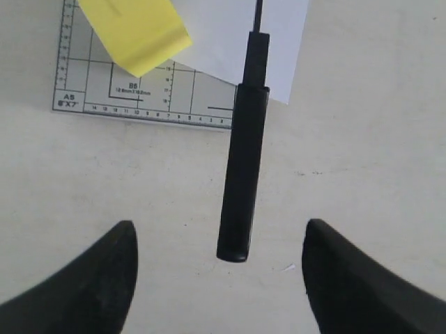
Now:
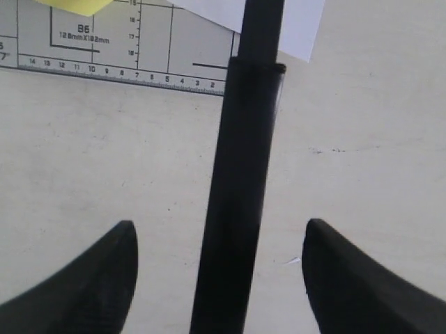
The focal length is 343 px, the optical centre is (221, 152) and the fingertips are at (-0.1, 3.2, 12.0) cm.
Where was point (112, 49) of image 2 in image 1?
[152, 98]
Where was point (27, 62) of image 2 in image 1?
[90, 108]
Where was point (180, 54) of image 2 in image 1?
[199, 101]
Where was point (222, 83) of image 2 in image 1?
[229, 120]
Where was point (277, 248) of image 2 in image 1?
[275, 257]
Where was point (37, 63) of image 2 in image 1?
[97, 109]
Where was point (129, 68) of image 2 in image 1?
[163, 111]
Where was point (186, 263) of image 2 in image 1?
[199, 273]
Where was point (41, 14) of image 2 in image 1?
[104, 77]
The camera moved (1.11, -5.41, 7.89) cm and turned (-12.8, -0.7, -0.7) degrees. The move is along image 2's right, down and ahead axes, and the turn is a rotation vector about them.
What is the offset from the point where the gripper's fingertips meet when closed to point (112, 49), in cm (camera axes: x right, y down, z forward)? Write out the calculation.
Match in image 1: (152, 98)
Lens distortion: small
With the camera's turn undone = (152, 98) rotated by (12.8, 0.7, 0.7) degrees = (153, 15)
Shift in x = 153 - 112 = 41 px
Pixels from centre = 153 - 221 = -68 px
Depth = (focal length * move right - pixels from centre * move ahead) / shift = (343 * 1.11 - (-68) * 7.89) / 41 = (380.73 - (-536.52)) / 41 = 917.25 / 41 = 22.4 cm
Right of the camera = (x - centre x) * depth / focal length = (112 - 221) * 22.4 / 343 = -7.1 cm
Down from the camera = (y - centre y) * depth / focal length = (49 - 152) * 22.4 / 343 = -6.7 cm
From the fingertips = (right, down, depth) - fingertips = (-7.1, -6.7, 22.4) - (-0.1, 3.2, 12.0) = (-7.0, -9.9, 10.4) cm
Between the fingers? no
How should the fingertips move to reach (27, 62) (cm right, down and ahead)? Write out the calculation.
Match in image 1: (90, 108)
Lens distortion: small
With the camera's turn undone = (90, 108) rotated by (12.8, 0.7, 0.7) degrees = (89, 25)
Shift in x = 89 - 27 = 62 px
Pixels from centre = 89 - 221 = -132 px
Depth = (focal length * move right - pixels from centre * move ahead) / shift = (343 * 1.11 - (-132) * 7.89) / 62 = (380.73 - (-1041.48)) / 62 = 1422.21 / 62 = 22.9 cm
Right of the camera ~ -12.8 cm
Down from the camera ~ -5.9 cm
From the fingertips = (right, down, depth) - fingertips = (-12.8, -5.9, 22.9) - (-0.1, 3.2, 12.0) = (-12.7, -9.1, 10.9) cm
Between the fingers? no
